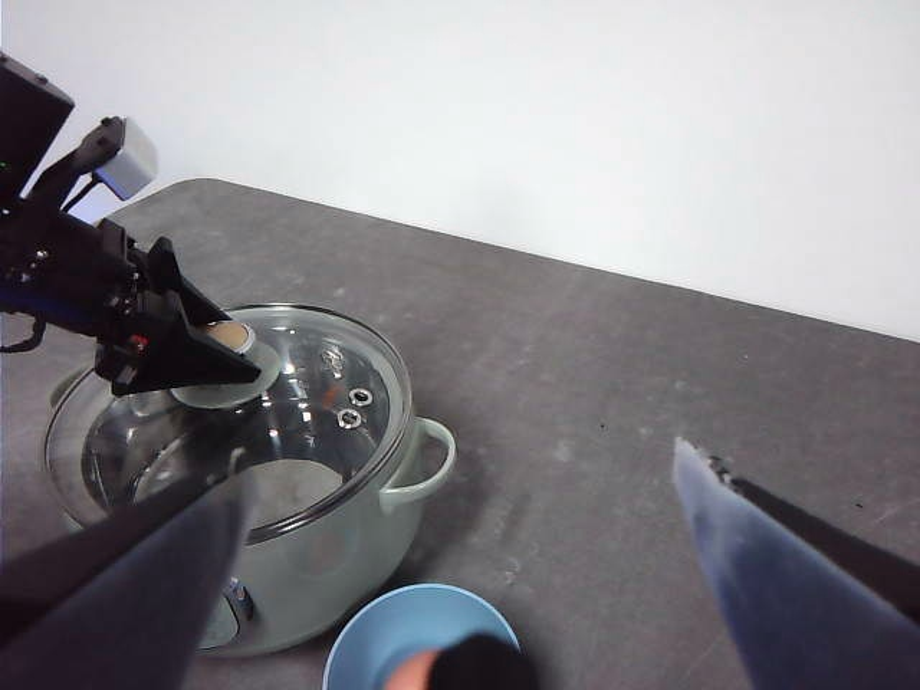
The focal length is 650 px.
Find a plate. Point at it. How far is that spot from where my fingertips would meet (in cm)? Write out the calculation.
Where the fingertips would meet: pixel (471, 468), depth ≈ 13.4 cm
Plate: pixel (367, 638), depth ≈ 41.4 cm
Ahead = object depth − fingertip depth = 41.4 − 13.4 = 28.0 cm
Right of the fingertips ≈ -6.6 cm
Down from the fingertips ≈ 16.3 cm
Distance = √(ahead² + right² + down²) = √(28.0² + (-6.6)² + 16.3²) = 33.1 cm
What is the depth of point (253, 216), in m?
0.946
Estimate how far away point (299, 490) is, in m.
0.527
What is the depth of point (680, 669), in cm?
44.2
